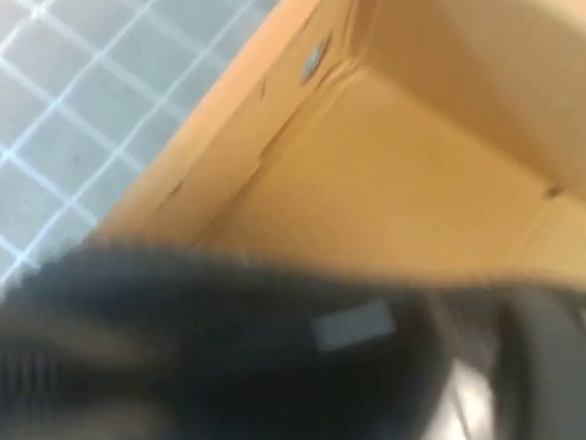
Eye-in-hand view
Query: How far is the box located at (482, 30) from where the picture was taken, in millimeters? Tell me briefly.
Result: 391 millimeters.
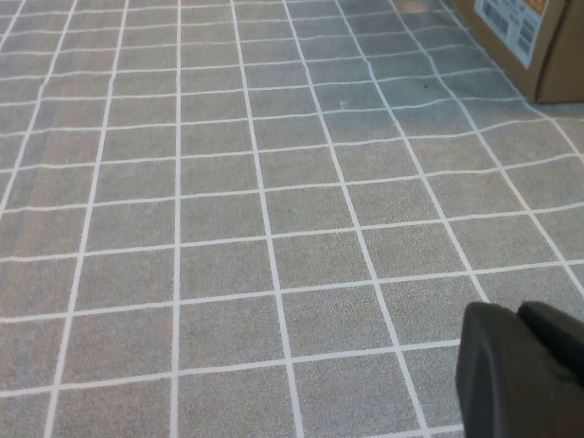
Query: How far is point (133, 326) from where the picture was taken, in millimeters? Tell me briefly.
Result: 259 millimeters.
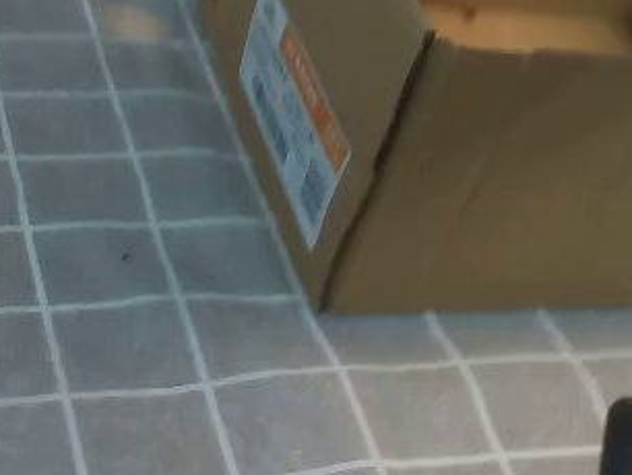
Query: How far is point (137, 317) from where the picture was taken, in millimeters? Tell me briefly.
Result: 428 millimeters.
